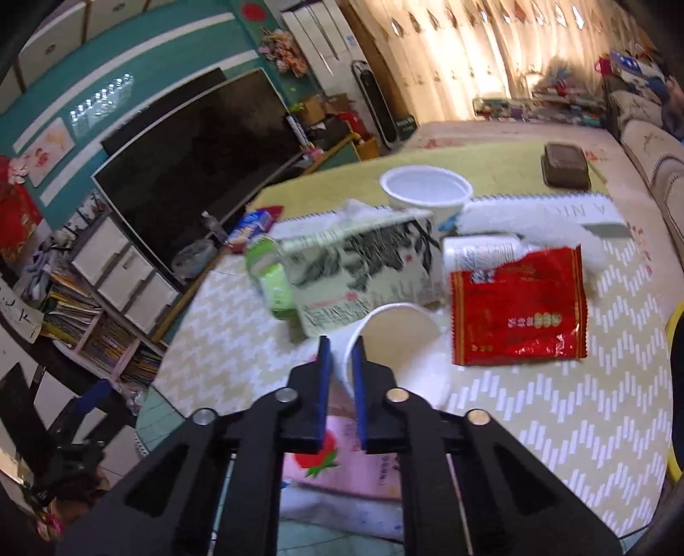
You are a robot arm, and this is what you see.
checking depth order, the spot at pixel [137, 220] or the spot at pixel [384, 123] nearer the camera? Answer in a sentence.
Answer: Measured from the camera, the closer of the spot at pixel [137, 220] and the spot at pixel [384, 123] is the spot at pixel [137, 220].
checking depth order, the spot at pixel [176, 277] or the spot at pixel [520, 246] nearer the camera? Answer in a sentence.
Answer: Measured from the camera, the closer of the spot at pixel [176, 277] and the spot at pixel [520, 246] is the spot at pixel [520, 246].
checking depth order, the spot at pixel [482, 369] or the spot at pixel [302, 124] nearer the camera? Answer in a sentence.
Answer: Measured from the camera, the closer of the spot at pixel [482, 369] and the spot at pixel [302, 124] is the spot at pixel [482, 369].
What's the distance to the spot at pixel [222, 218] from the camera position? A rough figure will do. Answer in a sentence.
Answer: The camera's distance to the spot at pixel [222, 218] comes out to 1.6 m.
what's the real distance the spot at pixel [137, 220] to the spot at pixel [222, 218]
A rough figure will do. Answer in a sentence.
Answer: Taking depth into account, the spot at pixel [137, 220] and the spot at pixel [222, 218] are 0.6 m apart.
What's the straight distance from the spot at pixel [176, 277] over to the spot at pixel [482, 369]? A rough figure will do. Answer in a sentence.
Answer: The vector from the spot at pixel [176, 277] to the spot at pixel [482, 369] has a length of 1.6 m.
